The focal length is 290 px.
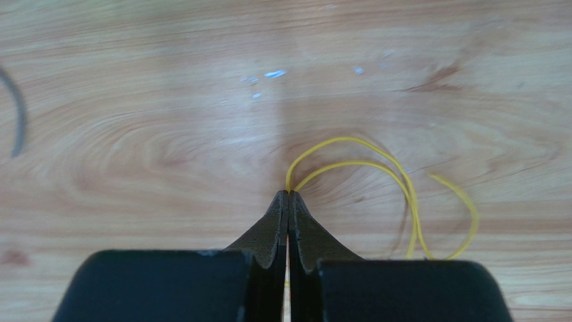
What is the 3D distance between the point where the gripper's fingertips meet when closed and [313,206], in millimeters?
16

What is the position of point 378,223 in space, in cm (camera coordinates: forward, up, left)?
(15.7, -3.2, -4.8)

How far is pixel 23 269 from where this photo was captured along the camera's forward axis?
0.182m

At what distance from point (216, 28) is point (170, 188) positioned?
0.281 ft

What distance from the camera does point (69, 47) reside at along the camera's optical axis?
0.449ft

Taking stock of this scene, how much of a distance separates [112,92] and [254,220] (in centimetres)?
9.8

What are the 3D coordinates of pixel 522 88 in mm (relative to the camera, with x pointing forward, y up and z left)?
(131, 34, -106)

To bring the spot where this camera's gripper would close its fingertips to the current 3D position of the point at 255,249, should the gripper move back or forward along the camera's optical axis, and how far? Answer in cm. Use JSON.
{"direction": "back", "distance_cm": 7.2}

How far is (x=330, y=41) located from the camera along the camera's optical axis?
129mm

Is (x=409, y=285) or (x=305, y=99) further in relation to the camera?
(x=305, y=99)

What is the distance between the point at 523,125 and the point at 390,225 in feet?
0.259

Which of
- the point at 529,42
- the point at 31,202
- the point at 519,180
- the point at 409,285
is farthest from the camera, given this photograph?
the point at 31,202

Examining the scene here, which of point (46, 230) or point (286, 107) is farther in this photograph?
point (46, 230)

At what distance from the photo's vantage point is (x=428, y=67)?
130 millimetres

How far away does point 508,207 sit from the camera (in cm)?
14.9

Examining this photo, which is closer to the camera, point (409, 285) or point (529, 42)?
point (409, 285)

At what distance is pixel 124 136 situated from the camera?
150 millimetres

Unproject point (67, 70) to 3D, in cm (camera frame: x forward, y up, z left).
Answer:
(14.0, 4.6, 10.9)

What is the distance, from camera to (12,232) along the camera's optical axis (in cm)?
17.4

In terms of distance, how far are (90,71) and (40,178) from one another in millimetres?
71

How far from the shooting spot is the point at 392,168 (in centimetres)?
14.6

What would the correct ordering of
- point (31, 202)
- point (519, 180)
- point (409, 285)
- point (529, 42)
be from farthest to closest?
point (31, 202)
point (519, 180)
point (529, 42)
point (409, 285)

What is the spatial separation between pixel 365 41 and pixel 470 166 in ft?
0.266

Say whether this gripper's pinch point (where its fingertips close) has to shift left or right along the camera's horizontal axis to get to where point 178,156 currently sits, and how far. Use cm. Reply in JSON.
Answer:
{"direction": "left", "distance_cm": 5.7}

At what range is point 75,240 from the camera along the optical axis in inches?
6.81

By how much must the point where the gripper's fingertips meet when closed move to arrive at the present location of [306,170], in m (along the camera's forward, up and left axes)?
(0.000, 0.016, -0.009)

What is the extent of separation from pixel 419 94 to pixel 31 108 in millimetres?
194
